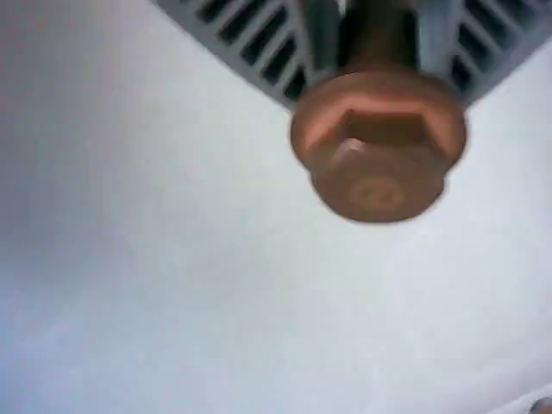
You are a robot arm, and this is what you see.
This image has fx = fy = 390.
[request] The spot at pixel (304, 263) is how far from the camera? Use metres.
[reply] ~0.280 meters.
[request] Given 0.6 meters, is the spot at pixel (215, 67) nearer the camera than that? (Y/N)
[reply] Y.
[request] What depth does the camera see the spot at pixel (160, 120) at? Use metres.
[reply] ~0.319 meters.
[request] What's the distance to the spot at pixel (473, 324) from the camera position? Use metres.
[reply] ~0.262 meters.
[request] Tell me the distance between the camera and the spot at pixel (293, 182). Use metres.
[reply] ~0.297 meters.
[request] So is the spot at pixel (163, 323) further from the camera than 0.2 meters, would you say? (Y/N)
[reply] Y.
